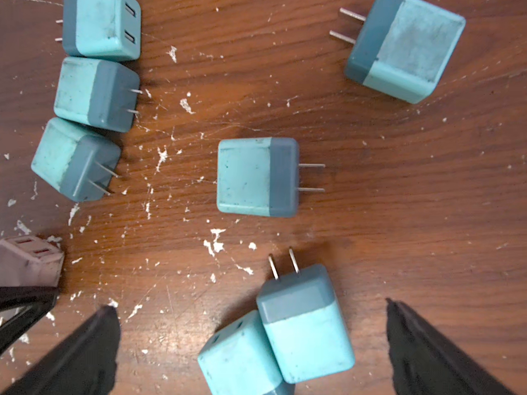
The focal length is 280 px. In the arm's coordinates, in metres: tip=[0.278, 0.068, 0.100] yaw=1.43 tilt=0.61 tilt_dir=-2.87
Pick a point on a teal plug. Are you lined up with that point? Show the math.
Teal plug: pixel (75, 159)
Going straight down, the gripper lands at: (274, 267)
Error right in the image ≈ -0.132 m
Error up in the image ≈ 0.060 m
Image right, in the arm's axes = (cos(yaw), sin(yaw)) = (cos(1.43), sin(1.43)) = (0.140, 0.990)
Image up, in the arm's axes = (-sin(yaw), cos(yaw)) = (-0.990, 0.140)
Move = error right × image right + error up × image up = -0.132 × (0.140, 0.990) + 0.060 × (-0.990, 0.140) = (-0.078, -0.122) m
Goal = tip + move = (0.278, 0.068) + (-0.078, -0.122) = (0.200, -0.054) m
Length of the move = √((-0.078)² + (-0.122)²) = 0.145 m
Lined up (within 0.02 m)? 0.145 ≥ 0.02, so no
